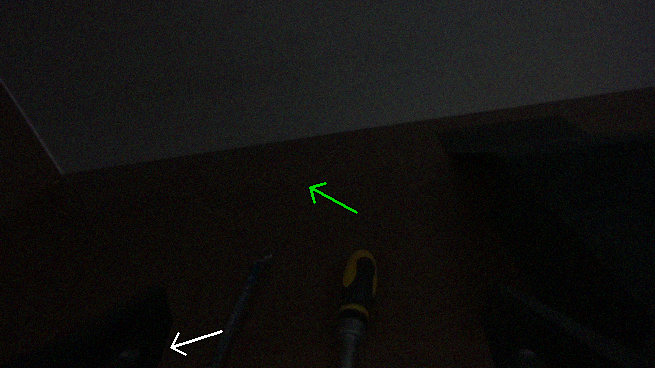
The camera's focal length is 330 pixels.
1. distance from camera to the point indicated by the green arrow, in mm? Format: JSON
{"result_mm": 471}
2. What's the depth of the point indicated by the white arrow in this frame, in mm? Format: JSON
{"result_mm": 282}
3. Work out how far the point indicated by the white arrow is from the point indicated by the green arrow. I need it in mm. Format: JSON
{"result_mm": 257}
